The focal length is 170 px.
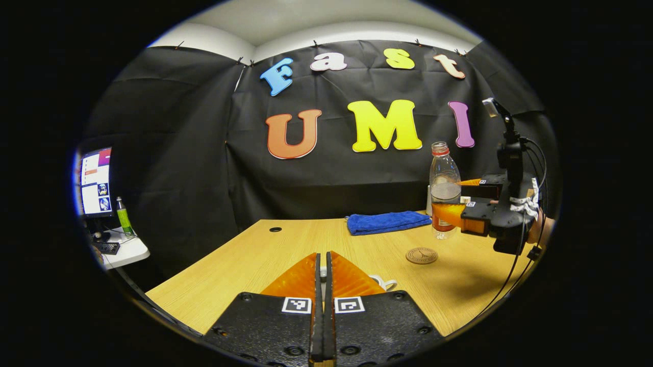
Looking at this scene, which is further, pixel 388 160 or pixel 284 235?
pixel 388 160

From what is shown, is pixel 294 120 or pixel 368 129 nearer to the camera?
pixel 368 129

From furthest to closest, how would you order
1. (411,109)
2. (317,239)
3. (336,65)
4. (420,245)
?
(336,65) > (411,109) > (317,239) > (420,245)

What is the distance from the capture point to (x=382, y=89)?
27.17 inches

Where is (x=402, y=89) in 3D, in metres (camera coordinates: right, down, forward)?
(0.428, -0.613, 0.666)

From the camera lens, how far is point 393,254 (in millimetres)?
389

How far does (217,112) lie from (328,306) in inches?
43.76

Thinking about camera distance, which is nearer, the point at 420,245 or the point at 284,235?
the point at 420,245

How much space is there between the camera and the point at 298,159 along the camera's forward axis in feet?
2.618

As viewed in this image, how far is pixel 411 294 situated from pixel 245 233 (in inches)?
24.24

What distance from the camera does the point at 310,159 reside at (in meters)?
0.788

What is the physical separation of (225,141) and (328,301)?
1031 mm

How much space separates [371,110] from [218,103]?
36.04 inches

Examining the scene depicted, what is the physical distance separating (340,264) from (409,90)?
98.0 cm

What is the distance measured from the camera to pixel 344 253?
0.433 metres

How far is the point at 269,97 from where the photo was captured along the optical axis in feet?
2.749

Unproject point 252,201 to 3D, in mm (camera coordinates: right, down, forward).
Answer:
(-413, 88, 868)

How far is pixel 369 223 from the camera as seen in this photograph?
60.0 cm

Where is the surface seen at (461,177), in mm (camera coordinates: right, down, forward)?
(718, -62, 634)

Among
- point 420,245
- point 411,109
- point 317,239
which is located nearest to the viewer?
point 420,245

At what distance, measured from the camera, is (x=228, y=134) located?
824 millimetres

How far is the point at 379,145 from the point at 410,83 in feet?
1.670

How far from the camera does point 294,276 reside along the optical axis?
10.2 centimetres
